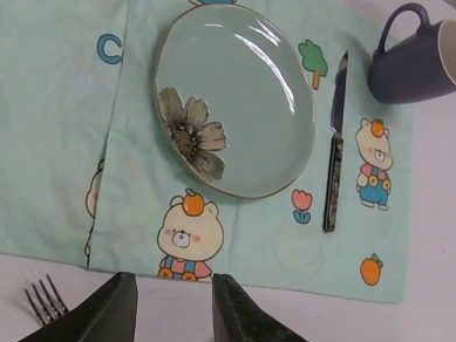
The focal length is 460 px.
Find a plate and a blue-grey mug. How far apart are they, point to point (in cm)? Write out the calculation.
Plate: at (235, 107), depth: about 47.5 cm
Blue-grey mug: at (433, 63), depth: about 50.9 cm
Gap across the image: about 23.3 cm
Depth gap = 50.9 - 47.5 = 3.4 cm
Total distance = sqrt(gap across the image^2 + depth gap^2) = sqrt(23.3^2 + 3.4^2) = 23.5 cm
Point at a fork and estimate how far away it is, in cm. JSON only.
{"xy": [54, 307], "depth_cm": 37.1}
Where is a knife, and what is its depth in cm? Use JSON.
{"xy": [339, 101], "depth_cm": 56.0}
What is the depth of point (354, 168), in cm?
56.7
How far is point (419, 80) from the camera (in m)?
0.533
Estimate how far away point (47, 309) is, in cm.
36.9
